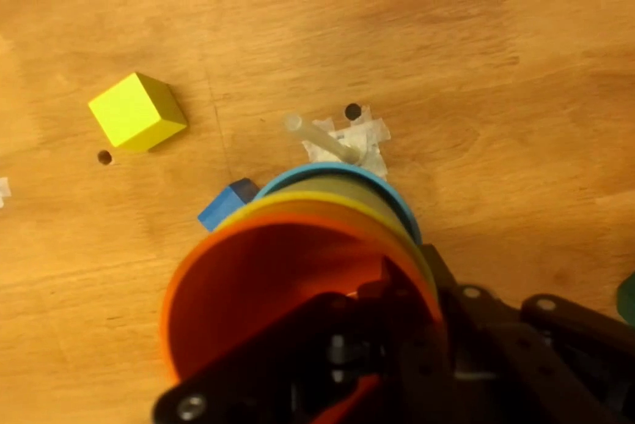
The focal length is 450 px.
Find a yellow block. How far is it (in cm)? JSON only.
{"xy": [135, 114], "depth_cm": 24.3}
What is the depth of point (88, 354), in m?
0.325
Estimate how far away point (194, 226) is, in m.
0.287
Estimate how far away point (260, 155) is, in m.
0.268
